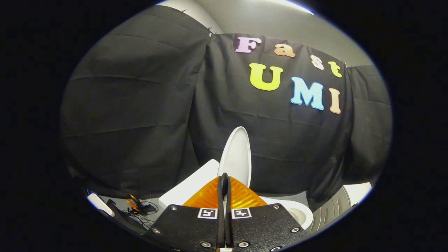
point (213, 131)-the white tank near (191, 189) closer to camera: The white tank near (191, 189)
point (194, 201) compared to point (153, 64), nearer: Point (194, 201)
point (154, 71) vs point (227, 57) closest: Point (154, 71)
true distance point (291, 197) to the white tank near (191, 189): 1335 mm
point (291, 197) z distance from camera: 1000 mm
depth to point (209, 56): 955 mm
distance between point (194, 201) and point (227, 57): 1297 mm
